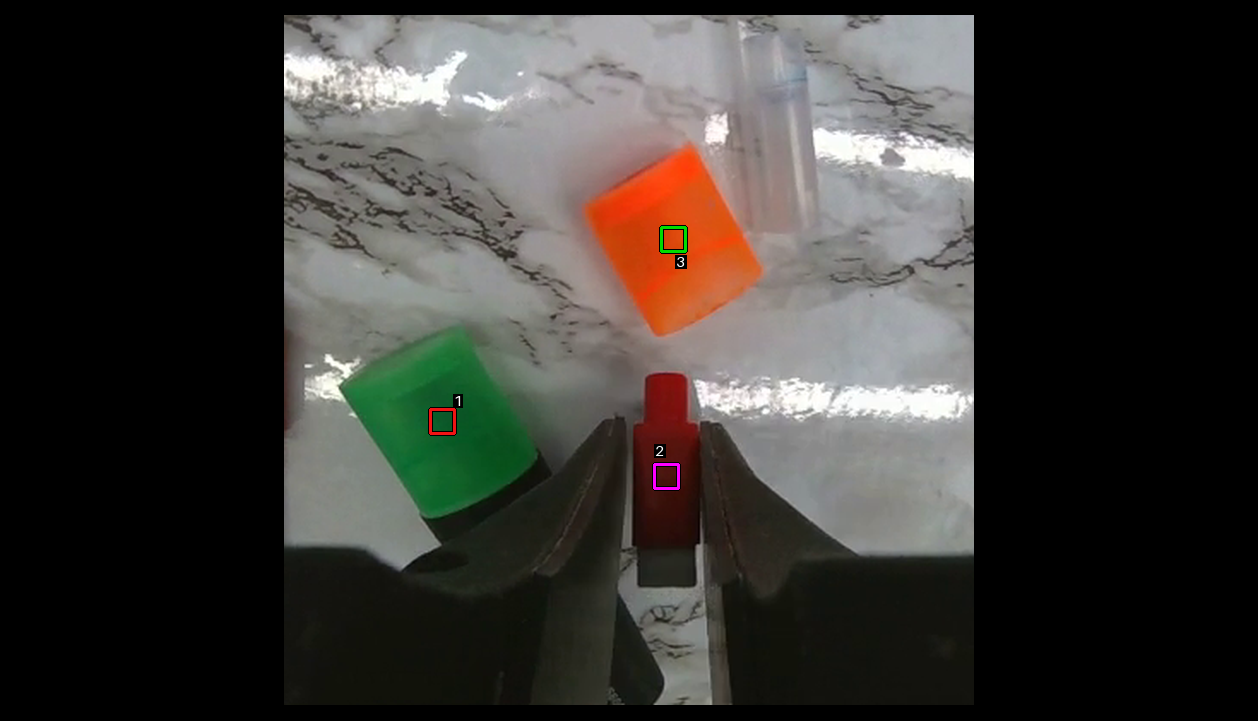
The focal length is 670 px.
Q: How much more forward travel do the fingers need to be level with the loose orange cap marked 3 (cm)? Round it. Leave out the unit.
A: 2
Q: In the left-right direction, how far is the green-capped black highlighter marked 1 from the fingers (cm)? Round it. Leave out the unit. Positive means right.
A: -4
